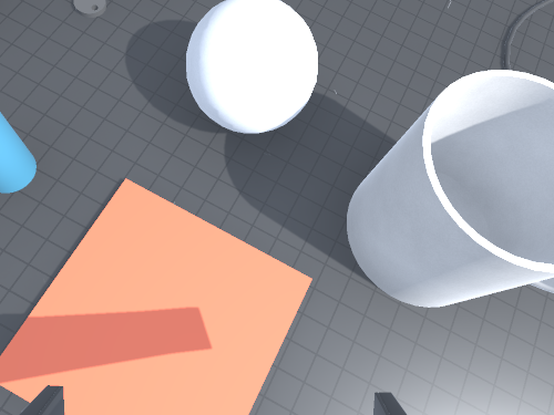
From the lens, the tile at [156, 334] is about 7.9 inches away.
The camera is separated from the ball at [252, 63] by 7.6 inches.
The distance from the camera to point [547, 163] is 8.2 inches.
The distance between the camera and the mug at [498, 183] comes out to 9.3 inches.
Relative to the camera, point [472, 313] sits at a depth of 9.3 inches.
